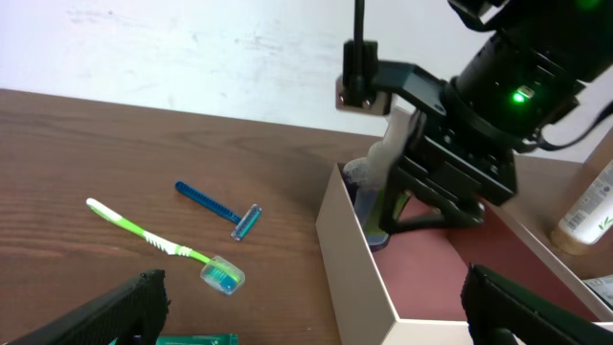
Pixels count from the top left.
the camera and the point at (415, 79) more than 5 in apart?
yes
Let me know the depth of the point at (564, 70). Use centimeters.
around 16.0 cm
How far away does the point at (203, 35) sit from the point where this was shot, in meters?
around 0.512 m
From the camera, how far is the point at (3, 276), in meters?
around 0.251 m
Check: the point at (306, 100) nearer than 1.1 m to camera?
yes
